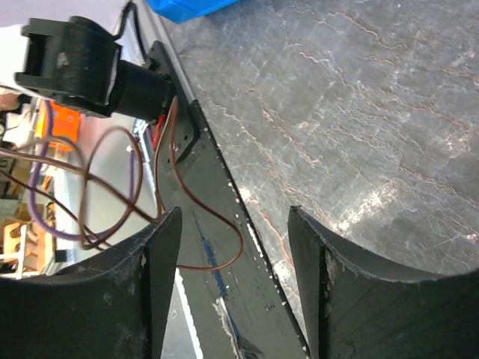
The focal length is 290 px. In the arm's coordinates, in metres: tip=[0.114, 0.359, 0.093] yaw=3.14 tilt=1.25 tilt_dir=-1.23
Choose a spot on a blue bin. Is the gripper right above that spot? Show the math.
Blue bin: pixel (180, 11)
Spot straight below the gripper: (317, 223)
Gap right in the image ~ -0.118 m
Gap up in the image ~ 0.229 m
Image right, in the arm's axes = (cos(yaw), sin(yaw)) = (cos(3.14), sin(3.14)) = (-1.000, 0.002)
Image up, in the arm's axes = (-sin(yaw), cos(yaw)) = (-0.002, -1.000)
Move = gap right * image right + gap up * image up = -0.118 * (-1.000, 0.002) + 0.229 * (-0.002, -1.000) = (0.118, -0.229) m
Goal = tip + move = (0.114, 0.359) + (0.118, -0.229) = (0.232, 0.130) m
Distance to move = sqrt(0.118**2 + (-0.229)**2) = 0.258 m
Lined up (within 0.02 m)? 0.258 >= 0.02, so no
